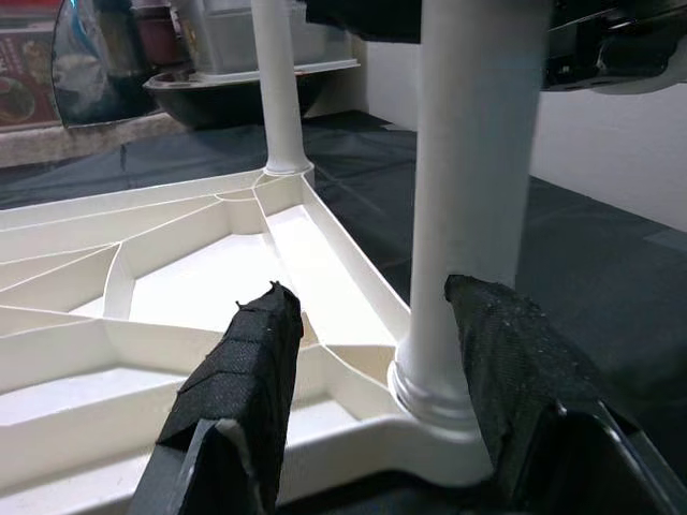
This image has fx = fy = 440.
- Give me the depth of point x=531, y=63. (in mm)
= 120
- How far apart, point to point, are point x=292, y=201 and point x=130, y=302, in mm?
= 196
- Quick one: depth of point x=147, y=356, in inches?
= 8.0
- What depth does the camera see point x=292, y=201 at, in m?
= 0.431
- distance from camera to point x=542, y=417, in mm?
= 63
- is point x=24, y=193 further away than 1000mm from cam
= no
